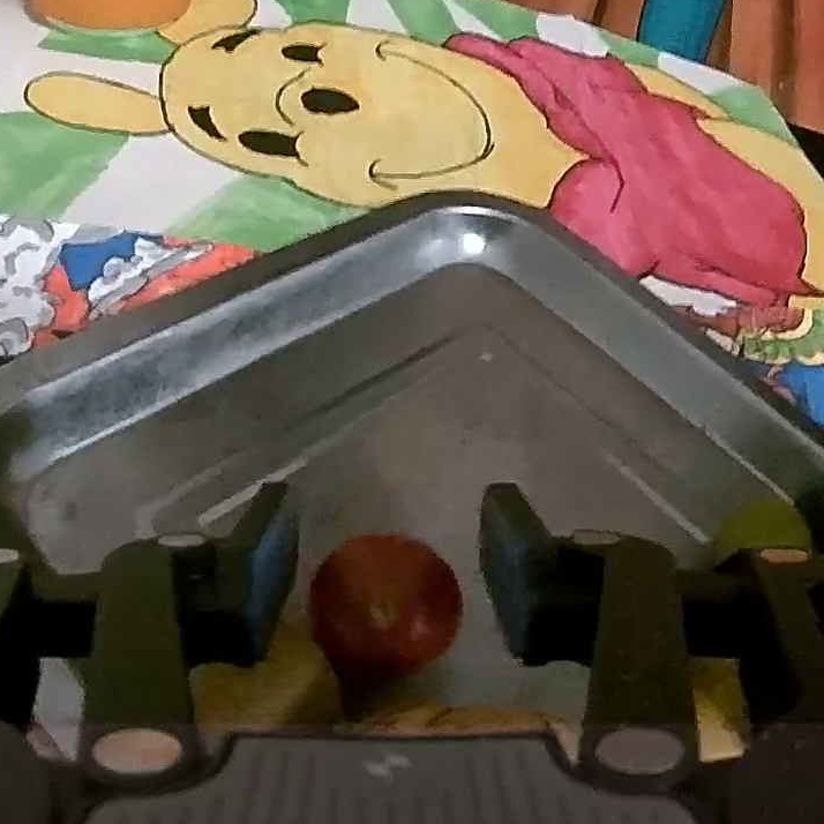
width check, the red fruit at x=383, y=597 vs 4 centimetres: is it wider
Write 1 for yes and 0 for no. 0
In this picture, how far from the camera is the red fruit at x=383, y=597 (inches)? Roughly 5.7 inches from the viewpoint.
